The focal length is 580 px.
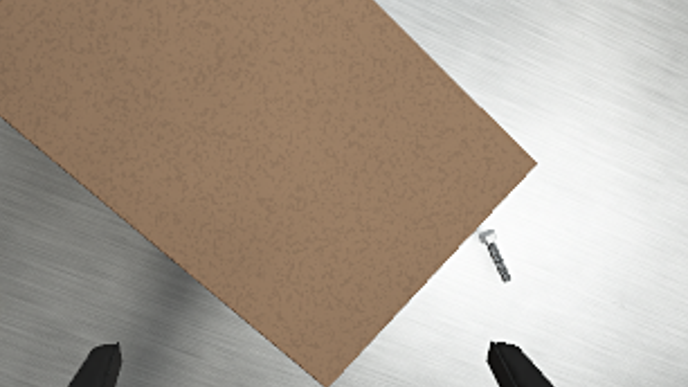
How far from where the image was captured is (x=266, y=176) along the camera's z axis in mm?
243

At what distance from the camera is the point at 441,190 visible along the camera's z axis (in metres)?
0.26

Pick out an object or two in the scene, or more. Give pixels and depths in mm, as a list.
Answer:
- box [239,100]: 236 mm
- bolt [495,253]: 375 mm

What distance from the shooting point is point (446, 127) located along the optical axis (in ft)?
0.85

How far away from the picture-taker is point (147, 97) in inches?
8.94
